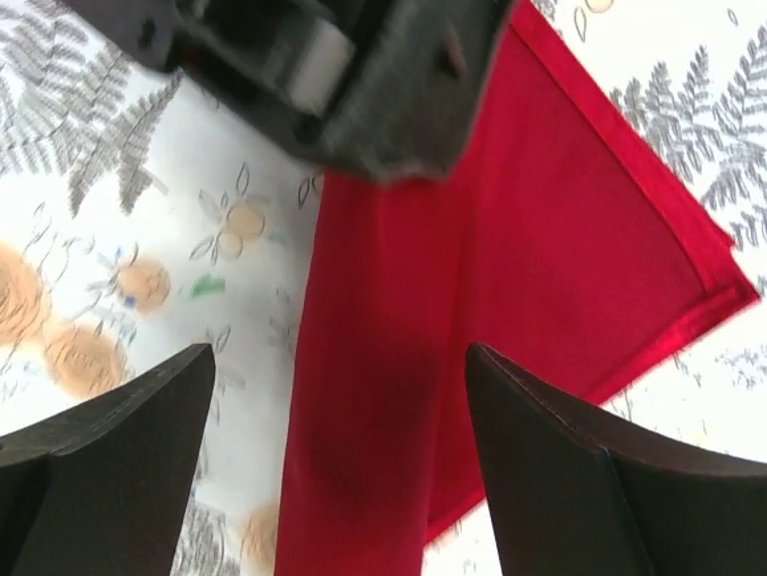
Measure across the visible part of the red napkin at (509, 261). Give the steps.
Actual size ≈ 15.5 cm
Opposite edges: (285, 461), (643, 144)
Size in pixels = √((643 - 285)² + (461 - 144)²) = 478 px
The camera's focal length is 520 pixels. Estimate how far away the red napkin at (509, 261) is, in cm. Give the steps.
Depth = focal length · actual size / size in pixels = 520 · 15.5 / 478 = 16.9 cm
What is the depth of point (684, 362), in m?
0.17
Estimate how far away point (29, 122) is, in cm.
17.2
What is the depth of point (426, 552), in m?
0.20
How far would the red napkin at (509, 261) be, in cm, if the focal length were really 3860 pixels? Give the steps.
Depth = focal length · actual size / size in pixels = 3860 · 15.5 / 478 = 125.2 cm
